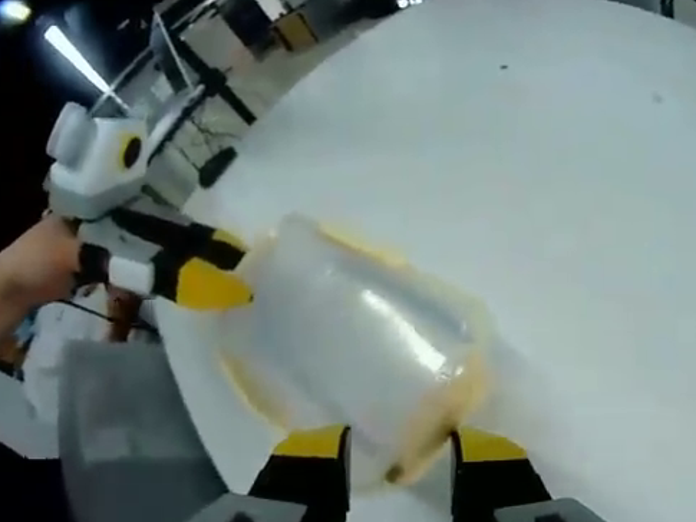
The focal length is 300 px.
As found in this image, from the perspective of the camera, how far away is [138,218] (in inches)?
7.94

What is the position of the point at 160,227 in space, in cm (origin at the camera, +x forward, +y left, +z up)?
(21.2, 15.3, 3.0)

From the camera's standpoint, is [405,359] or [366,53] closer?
[405,359]

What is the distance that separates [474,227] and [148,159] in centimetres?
70.0

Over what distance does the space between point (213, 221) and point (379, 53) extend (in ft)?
1.496

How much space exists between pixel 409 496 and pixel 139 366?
15.49 inches

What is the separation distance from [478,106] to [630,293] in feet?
0.845

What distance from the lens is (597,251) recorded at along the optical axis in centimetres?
16.2

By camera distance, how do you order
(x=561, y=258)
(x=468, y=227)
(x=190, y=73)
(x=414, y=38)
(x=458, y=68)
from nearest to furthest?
(x=561, y=258), (x=468, y=227), (x=458, y=68), (x=414, y=38), (x=190, y=73)

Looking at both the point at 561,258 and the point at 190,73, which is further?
the point at 190,73

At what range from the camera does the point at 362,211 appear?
29.4 centimetres

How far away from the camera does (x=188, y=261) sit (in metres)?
0.176

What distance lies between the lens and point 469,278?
20.6 cm

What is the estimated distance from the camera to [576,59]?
0.265 m

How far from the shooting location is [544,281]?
175 mm

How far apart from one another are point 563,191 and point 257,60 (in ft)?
19.319

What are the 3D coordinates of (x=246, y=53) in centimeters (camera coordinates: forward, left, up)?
(424.9, 193.6, 364.2)

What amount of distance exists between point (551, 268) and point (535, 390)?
0.085 metres

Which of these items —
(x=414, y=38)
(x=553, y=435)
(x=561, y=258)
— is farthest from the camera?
(x=414, y=38)

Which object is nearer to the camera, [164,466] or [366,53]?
[164,466]

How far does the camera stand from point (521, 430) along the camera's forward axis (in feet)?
0.456

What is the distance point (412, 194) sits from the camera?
0.273 meters

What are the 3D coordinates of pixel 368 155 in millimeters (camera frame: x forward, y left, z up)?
(337, -20, 122)
